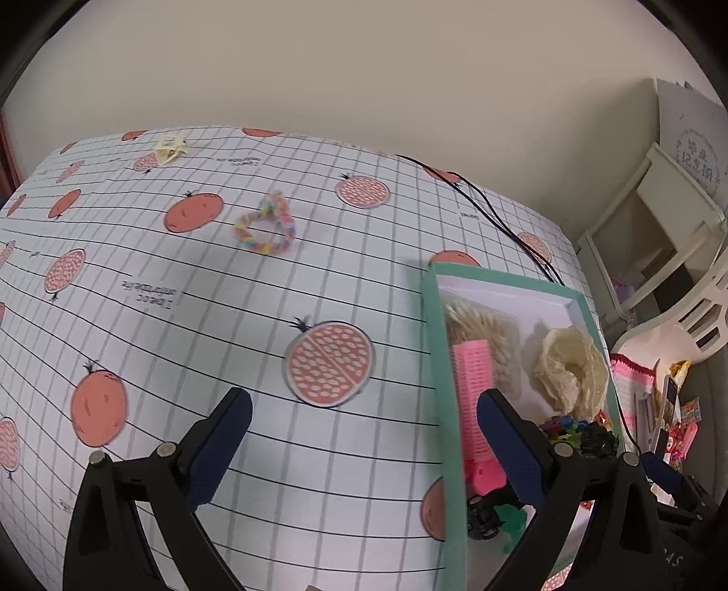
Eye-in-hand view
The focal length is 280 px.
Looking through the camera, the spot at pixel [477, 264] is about 29.4 cm away.
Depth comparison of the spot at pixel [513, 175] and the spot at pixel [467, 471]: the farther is the spot at pixel [513, 175].
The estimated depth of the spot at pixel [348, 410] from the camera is 18.7 cm.
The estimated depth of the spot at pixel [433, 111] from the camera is 34.6 cm.
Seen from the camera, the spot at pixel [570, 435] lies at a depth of 16.1 cm.
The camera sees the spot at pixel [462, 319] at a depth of 21.6 cm.
